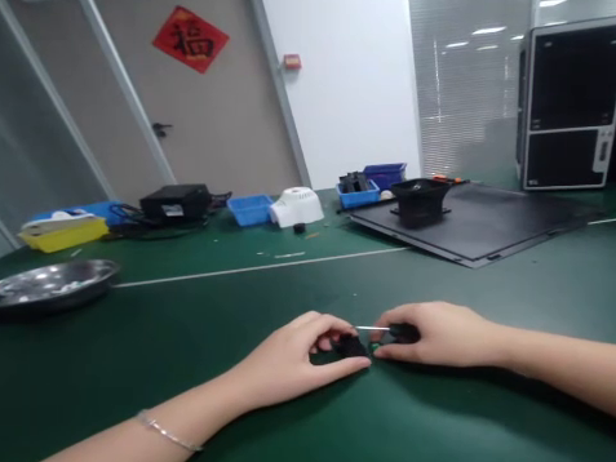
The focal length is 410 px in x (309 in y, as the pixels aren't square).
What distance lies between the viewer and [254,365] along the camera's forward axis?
33.7 cm

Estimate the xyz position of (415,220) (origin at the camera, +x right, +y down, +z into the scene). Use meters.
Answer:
(0.208, -0.028, 0.758)

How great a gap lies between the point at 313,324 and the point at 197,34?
3088 millimetres

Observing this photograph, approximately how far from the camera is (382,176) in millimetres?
1032

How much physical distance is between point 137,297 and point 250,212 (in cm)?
39.9

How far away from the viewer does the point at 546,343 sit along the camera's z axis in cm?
27.2

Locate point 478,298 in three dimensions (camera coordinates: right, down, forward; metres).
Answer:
(0.210, 0.109, 0.464)

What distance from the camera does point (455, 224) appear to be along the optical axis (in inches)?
28.35

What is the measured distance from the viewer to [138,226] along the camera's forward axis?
1090 mm

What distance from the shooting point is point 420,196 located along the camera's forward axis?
0.774 meters

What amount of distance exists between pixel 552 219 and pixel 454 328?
513 mm

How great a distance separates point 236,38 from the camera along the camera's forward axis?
286.1 cm

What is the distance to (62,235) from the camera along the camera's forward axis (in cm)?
102.1

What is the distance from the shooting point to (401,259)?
1.987ft

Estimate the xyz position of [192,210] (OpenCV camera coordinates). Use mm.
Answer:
(-283, -64, 1105)
